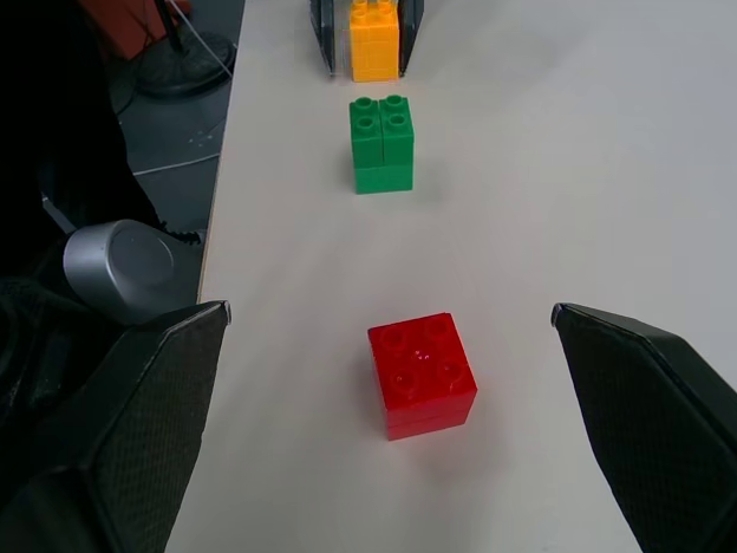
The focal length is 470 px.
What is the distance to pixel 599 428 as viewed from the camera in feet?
0.28

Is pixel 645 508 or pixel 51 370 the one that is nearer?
pixel 645 508

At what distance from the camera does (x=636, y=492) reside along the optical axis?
0.07m

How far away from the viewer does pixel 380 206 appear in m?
0.24

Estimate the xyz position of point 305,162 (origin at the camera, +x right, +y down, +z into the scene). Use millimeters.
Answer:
(-36, -65, 267)

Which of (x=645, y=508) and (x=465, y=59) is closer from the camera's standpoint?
(x=645, y=508)

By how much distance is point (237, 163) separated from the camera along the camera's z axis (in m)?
0.27

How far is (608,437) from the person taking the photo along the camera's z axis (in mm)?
81

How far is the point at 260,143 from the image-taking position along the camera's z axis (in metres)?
0.28

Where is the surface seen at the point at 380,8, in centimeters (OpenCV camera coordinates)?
(0.8, -16.5, 28.7)

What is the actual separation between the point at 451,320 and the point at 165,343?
0.353 feet

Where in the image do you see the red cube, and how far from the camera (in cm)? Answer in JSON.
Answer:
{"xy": [424, 376], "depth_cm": 14.8}

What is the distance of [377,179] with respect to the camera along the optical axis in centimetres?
23.9

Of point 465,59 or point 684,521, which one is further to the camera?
point 465,59

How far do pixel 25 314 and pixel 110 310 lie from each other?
0.250ft

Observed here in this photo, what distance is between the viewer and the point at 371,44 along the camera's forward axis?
0.29 meters

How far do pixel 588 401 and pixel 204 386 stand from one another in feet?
0.23

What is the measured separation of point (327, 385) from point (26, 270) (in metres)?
0.26
